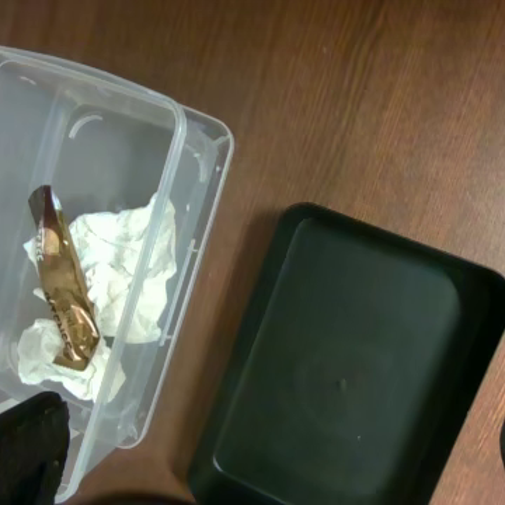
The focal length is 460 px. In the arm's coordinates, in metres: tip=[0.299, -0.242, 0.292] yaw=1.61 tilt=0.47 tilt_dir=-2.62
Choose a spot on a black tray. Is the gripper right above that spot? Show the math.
Black tray: at (375, 320)
Spot straight below the gripper: (365, 288)
Error right in the image ≈ 0.009 m
Error up in the image ≈ -0.027 m
Image right, in the arm's axes = (cos(yaw), sin(yaw)) = (cos(1.61), sin(1.61)) = (-0.039, 0.999)
Image up, in the arm's axes = (-sin(yaw), cos(yaw)) = (-0.999, -0.039)
Move = error right × image right + error up × image up = 0.009 × (-0.039, 0.999) + (-0.027) × (-0.999, -0.039) = (0.027, 0.010) m
Target = tip + move = (0.299, -0.242) + (0.027, 0.010) = (0.326, -0.232) m
Length of the move = √(0.027² + 0.010²) = 0.029 m
Lined up (within 0.02 m)? 0.029 ≥ 0.02, so no
